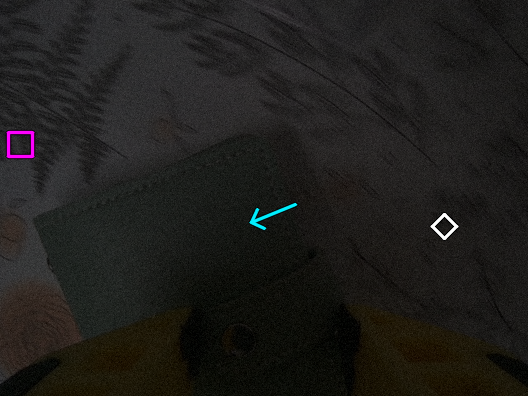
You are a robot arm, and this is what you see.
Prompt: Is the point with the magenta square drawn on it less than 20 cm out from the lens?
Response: Yep.

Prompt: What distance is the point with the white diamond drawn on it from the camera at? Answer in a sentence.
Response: That's 10.2 cm.

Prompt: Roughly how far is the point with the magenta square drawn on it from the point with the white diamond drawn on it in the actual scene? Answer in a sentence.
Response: That's roughly 14.8 cm.

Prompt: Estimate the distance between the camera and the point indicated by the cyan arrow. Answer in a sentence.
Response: The point indicated by the cyan arrow sits about 9.0 cm away.

